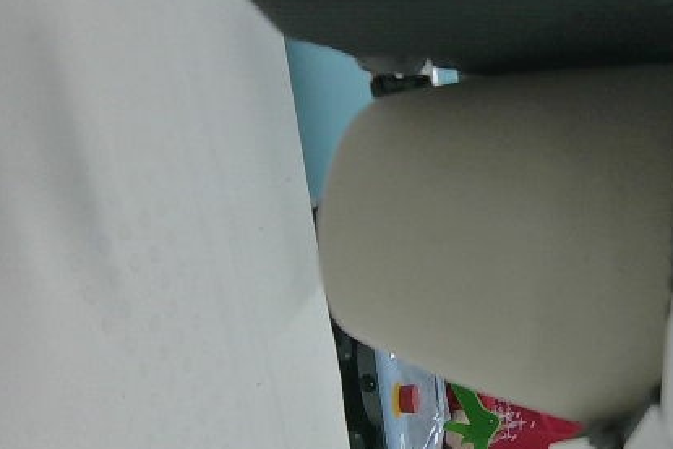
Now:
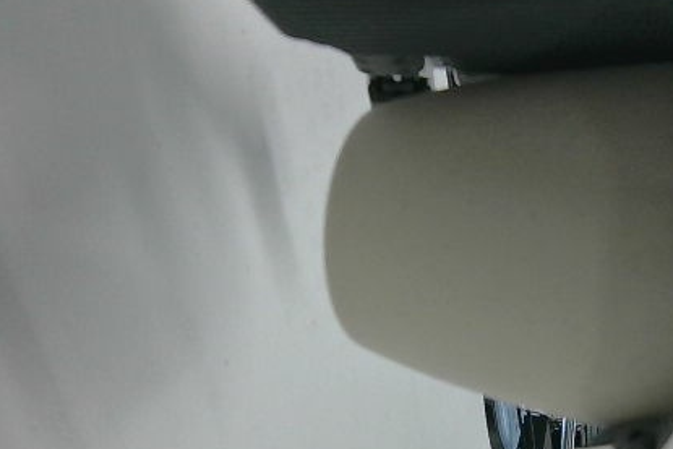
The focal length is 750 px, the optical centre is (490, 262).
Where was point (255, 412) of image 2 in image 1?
out of view
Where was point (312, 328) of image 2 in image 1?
out of view
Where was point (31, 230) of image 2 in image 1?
out of view
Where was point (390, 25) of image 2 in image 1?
on the gripper
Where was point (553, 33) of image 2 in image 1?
on the gripper
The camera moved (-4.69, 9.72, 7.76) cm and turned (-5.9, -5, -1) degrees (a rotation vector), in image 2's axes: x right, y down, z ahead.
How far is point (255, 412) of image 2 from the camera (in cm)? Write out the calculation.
Same point in image 1: out of view, so can't triangulate
Depth by eye ≈ 28.4 cm
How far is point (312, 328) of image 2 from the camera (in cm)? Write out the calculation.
Same point in image 1: out of view, so can't triangulate
Depth by eye ≈ 33.1 cm
